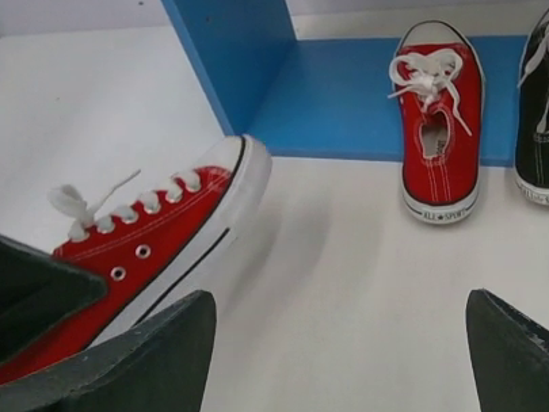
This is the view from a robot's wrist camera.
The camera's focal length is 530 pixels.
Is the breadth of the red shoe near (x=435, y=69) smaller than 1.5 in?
No.

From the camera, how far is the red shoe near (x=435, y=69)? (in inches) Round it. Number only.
19

